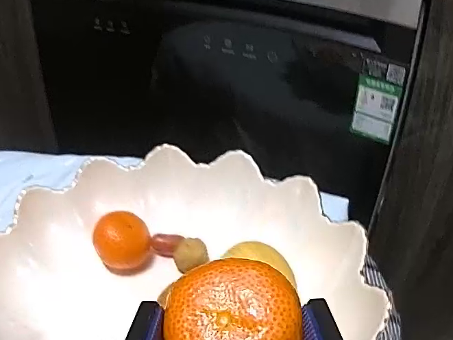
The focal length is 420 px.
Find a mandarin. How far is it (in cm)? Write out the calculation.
Location: (120, 236)
Edge pixels: (112, 211), (132, 270)
Size in the image = sqrt((132 - 112)^2 + (270 - 211)^2) = 62 px
Real size ≈ 4.8 cm
Depth = focal length * real size / size in the image = 420 * 4.8 / 62 = 32.5 cm
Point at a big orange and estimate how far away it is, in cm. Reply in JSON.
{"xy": [231, 314], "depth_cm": 10.8}
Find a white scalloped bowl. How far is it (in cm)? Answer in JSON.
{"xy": [40, 301], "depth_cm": 29.1}
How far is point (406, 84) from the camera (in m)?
0.366
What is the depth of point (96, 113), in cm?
64.9
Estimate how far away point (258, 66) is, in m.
0.443
